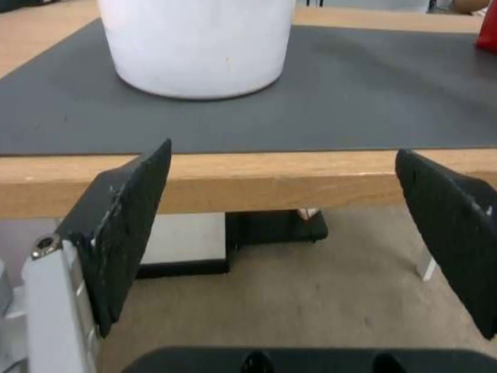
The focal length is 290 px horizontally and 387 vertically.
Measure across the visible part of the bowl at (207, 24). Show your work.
Real size ≈ 18.3 cm
Edges: (101, 13), (289, 33)
Apparent size = sqrt((289 - 101)^2 + (33 - 13)^2) = 189 px
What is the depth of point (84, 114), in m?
0.25
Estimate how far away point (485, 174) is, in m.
0.24
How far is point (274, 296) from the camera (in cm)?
111.7
